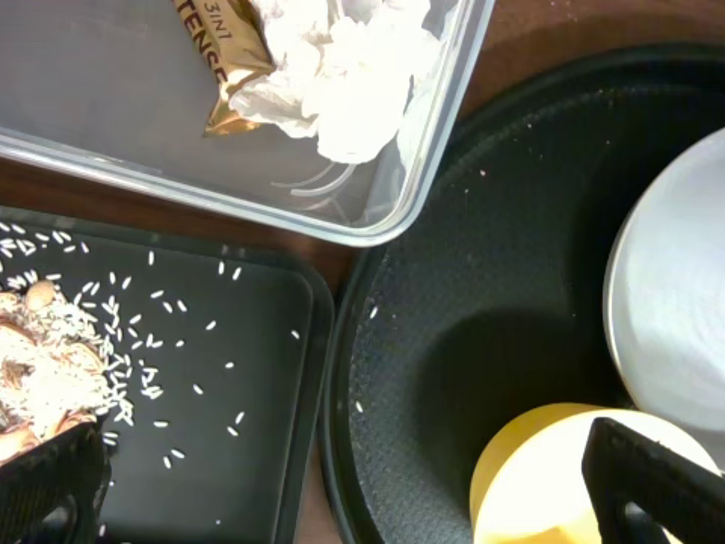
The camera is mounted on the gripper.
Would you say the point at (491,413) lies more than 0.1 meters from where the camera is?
Yes
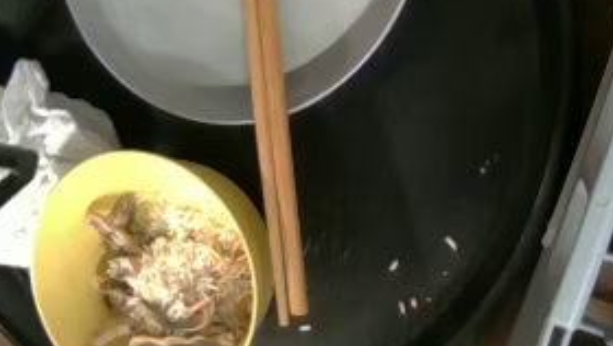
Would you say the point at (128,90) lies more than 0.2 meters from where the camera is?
Yes
